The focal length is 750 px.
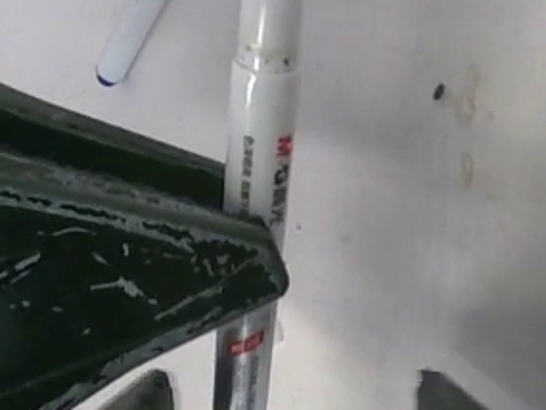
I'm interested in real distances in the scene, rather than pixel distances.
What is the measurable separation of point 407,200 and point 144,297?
7.0 cm

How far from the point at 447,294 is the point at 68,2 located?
20.3cm

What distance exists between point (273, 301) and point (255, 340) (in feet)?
0.039

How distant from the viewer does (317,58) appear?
0.588 feet

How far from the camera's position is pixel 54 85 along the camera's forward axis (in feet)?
1.037

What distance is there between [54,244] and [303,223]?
0.094m

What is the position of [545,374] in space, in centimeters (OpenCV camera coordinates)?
(5.1, 3.2, 13.5)

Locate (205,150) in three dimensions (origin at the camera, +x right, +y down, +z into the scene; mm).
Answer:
(-19, -16, 224)

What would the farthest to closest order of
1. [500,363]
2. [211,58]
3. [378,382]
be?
[211,58] > [378,382] > [500,363]

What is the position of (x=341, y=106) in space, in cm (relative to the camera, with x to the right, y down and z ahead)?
(1.6, -2.2, 17.4)

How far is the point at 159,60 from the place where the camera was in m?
0.241

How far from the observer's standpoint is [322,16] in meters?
0.176

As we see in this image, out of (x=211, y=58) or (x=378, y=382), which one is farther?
(x=211, y=58)

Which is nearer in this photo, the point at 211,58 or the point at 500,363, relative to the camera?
the point at 500,363

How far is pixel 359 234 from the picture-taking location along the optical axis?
0.174 metres

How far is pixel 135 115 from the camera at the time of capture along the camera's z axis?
0.259m

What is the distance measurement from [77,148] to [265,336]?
4.4 cm

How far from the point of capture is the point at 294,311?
0.650 feet

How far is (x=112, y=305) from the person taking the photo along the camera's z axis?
0.363 ft

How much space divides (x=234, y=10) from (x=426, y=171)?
79 mm

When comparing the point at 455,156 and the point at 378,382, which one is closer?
the point at 455,156

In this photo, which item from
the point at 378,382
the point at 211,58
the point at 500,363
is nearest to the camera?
the point at 500,363

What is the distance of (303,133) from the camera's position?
0.186m
